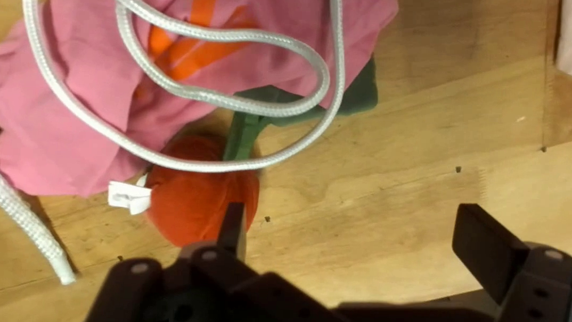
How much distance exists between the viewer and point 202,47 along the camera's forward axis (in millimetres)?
195

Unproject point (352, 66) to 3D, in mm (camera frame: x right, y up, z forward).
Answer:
(39, 56, 232)

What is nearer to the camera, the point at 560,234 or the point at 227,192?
the point at 227,192

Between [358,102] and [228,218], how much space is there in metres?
0.158

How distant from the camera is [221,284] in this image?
10.0cm

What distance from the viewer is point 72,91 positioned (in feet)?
0.662

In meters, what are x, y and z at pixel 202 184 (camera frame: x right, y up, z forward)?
(-0.052, -0.015, 0.241)

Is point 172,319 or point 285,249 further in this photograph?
point 285,249

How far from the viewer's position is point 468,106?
0.290m

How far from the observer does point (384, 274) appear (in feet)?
1.223

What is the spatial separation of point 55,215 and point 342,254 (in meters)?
0.250

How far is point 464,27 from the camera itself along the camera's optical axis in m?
0.261

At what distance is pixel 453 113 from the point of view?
291mm

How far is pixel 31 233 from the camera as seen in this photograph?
0.320 m

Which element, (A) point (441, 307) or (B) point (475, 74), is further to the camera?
(B) point (475, 74)

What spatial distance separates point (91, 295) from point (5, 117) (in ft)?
0.699

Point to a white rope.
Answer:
(202, 165)

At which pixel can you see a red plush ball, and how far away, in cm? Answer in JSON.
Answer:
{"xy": [191, 203], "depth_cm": 23.7}

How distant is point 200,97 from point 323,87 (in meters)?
0.061
